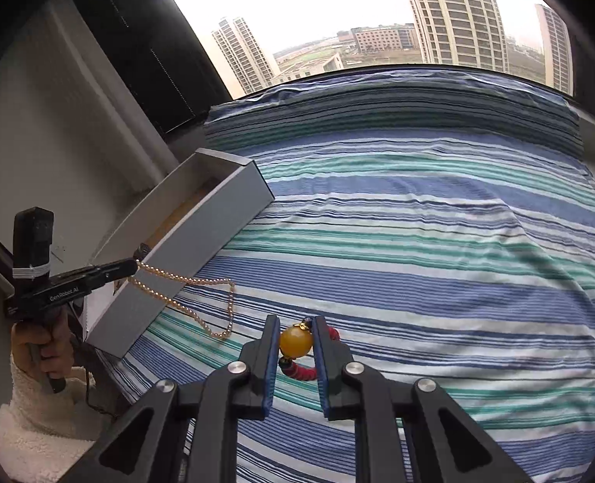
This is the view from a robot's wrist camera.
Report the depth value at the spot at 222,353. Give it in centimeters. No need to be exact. around 29 centimeters
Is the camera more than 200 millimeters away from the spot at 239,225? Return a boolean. true
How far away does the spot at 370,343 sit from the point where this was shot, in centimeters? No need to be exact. around 24 centimeters
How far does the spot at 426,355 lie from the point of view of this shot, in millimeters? around 204 millimeters
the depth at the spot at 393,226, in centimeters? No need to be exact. around 32 centimeters
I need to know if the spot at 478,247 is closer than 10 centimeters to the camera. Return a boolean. false
